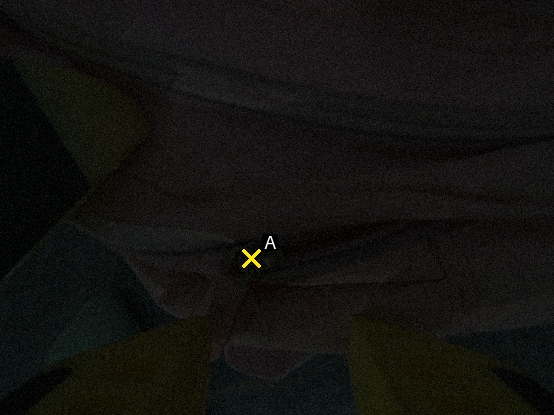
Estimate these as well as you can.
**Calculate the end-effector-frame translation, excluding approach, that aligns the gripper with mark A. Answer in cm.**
left by 1, up by 2

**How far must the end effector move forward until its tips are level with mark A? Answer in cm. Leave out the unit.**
1

